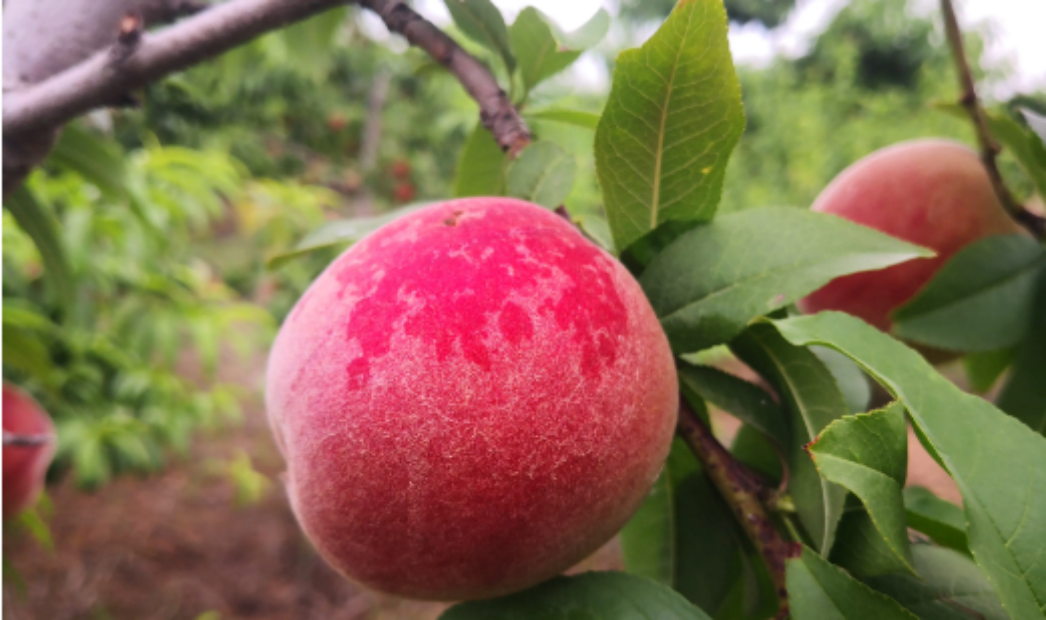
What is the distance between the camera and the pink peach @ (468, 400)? approx. 0.145 meters
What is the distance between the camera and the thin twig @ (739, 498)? approx. 0.171 meters
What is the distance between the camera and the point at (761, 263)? approx. 0.169 meters
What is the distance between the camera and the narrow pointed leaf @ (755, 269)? approx. 0.169 meters
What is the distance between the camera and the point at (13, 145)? approx. 0.195 meters
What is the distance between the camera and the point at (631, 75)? approx. 0.163 meters
